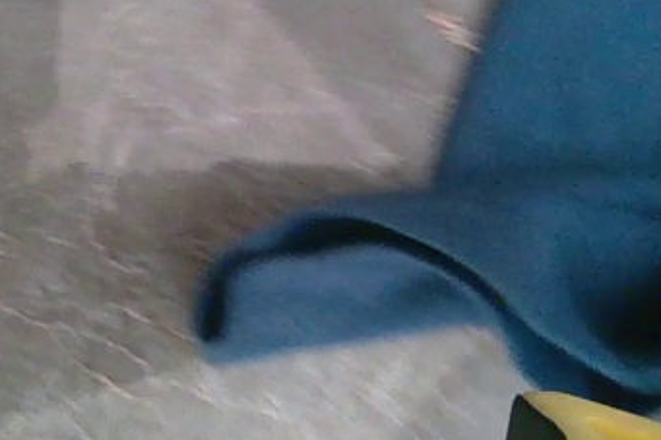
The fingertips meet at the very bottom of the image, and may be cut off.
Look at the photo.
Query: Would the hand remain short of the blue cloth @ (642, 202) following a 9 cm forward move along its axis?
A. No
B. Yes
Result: A.
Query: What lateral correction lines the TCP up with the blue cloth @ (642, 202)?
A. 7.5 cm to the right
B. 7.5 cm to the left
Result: A.
